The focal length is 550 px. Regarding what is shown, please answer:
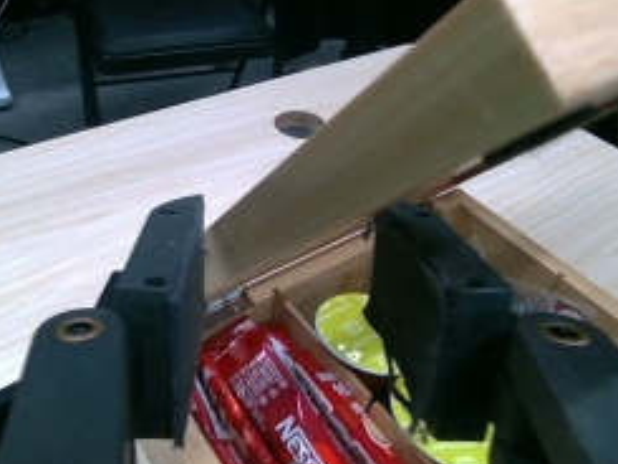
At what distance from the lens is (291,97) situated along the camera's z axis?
1.851 ft

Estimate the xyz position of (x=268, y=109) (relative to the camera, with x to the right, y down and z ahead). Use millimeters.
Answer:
(-41, -122, 542)

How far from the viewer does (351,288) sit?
30.8 centimetres

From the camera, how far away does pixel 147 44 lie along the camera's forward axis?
1092 mm

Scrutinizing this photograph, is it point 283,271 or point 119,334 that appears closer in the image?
point 119,334

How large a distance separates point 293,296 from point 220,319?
41 mm

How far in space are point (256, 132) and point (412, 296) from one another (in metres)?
0.44

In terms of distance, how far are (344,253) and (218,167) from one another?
0.20 m

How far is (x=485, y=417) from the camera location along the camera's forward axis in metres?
0.08

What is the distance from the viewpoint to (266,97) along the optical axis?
21.98 inches

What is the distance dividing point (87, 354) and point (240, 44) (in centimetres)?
118.5

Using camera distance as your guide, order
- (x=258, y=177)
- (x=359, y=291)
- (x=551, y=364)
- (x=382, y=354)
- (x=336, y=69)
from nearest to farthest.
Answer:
(x=551, y=364)
(x=382, y=354)
(x=359, y=291)
(x=258, y=177)
(x=336, y=69)

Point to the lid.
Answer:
[495,79]

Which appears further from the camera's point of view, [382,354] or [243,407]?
[382,354]

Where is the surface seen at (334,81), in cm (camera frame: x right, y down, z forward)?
(2.6, -16.4, 59.9)

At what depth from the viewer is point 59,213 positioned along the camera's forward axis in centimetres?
39.5

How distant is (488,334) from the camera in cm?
7.8

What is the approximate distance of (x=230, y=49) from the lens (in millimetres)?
1162
